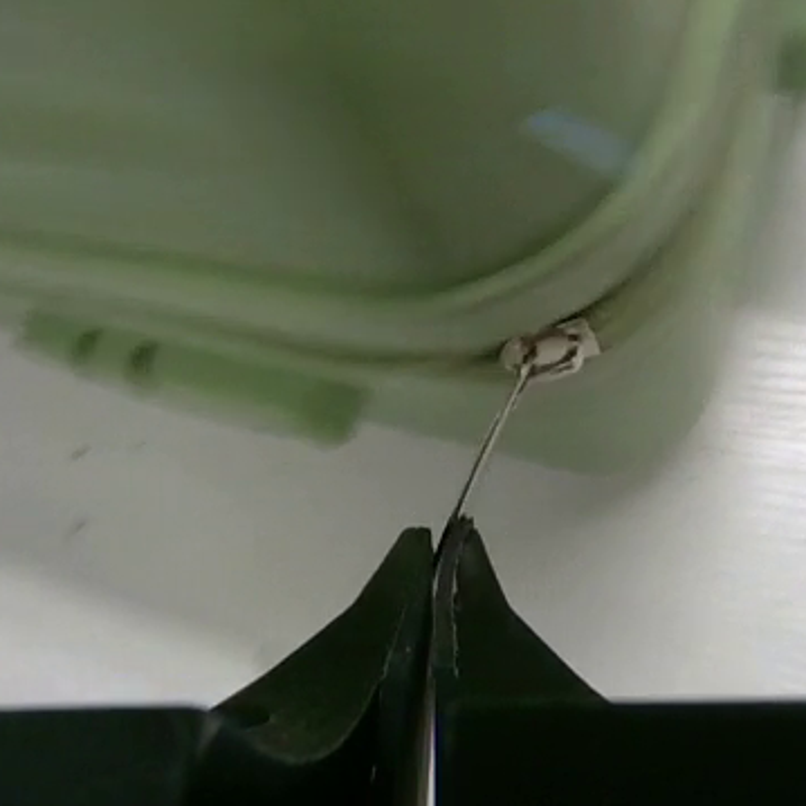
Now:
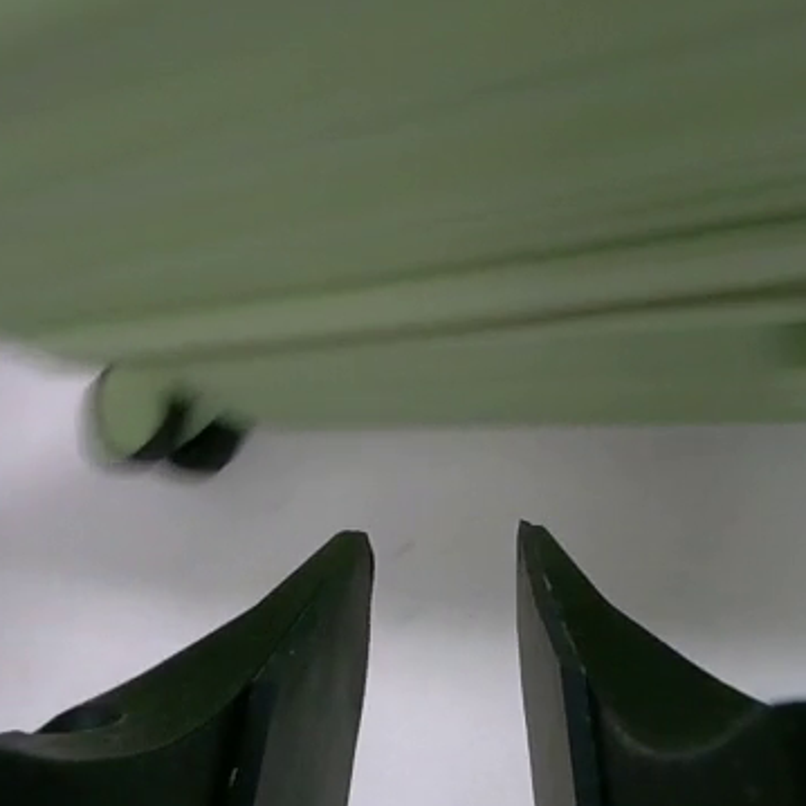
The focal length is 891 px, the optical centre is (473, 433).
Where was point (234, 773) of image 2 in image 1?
on the gripper
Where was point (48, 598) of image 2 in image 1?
out of view
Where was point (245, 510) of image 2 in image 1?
out of view
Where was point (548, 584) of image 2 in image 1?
on the gripper
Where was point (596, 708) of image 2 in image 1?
on the gripper
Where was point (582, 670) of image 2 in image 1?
on the gripper
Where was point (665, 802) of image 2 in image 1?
on the gripper
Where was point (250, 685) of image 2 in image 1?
on the gripper
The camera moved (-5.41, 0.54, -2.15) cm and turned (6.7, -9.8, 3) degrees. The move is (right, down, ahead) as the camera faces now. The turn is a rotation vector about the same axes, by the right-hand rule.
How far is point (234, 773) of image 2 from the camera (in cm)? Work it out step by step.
In image 1: it moves with the camera, so can't triangulate
Depth by eye ≈ 6.7 cm
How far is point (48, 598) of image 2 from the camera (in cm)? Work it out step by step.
In image 1: out of view, so can't triangulate
Depth by eye ≈ 43.7 cm
